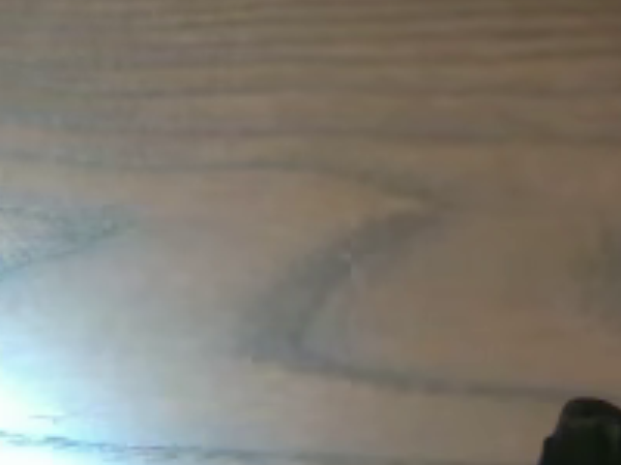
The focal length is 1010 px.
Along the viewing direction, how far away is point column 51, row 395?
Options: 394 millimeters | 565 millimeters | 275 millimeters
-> 275 millimeters
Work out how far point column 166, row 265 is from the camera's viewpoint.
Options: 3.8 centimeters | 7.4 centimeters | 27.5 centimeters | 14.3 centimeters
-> 27.5 centimeters
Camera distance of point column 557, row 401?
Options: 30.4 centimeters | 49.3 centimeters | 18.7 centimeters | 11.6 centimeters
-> 30.4 centimeters
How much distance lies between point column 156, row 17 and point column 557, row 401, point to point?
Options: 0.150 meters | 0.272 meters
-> 0.150 meters
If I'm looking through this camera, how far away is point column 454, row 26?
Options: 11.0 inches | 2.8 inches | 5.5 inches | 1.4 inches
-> 11.0 inches
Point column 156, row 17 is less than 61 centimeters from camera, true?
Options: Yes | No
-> Yes
